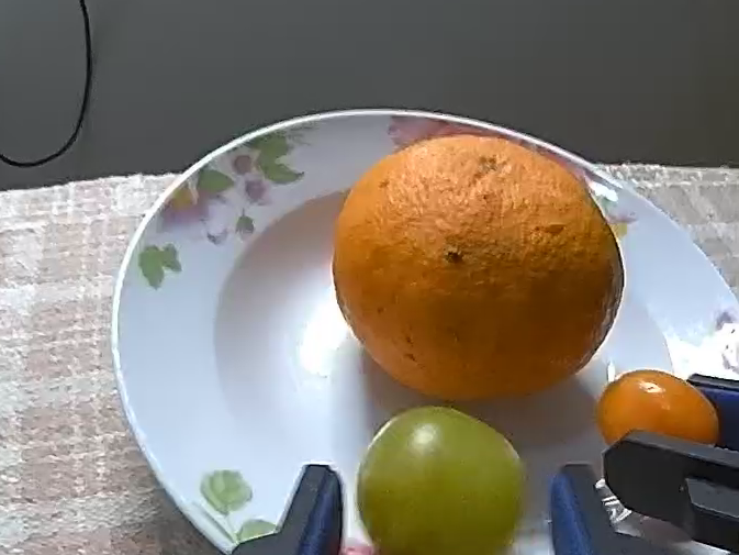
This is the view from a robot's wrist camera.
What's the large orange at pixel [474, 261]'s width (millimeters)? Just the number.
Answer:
68
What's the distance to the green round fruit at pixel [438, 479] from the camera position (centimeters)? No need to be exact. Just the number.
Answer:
11
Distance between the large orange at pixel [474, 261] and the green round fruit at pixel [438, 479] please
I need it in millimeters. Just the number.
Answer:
53
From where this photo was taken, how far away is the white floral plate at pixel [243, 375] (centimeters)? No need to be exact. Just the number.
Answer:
16
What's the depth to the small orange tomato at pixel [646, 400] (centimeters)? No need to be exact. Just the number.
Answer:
14
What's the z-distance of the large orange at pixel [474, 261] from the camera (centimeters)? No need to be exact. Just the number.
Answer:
15
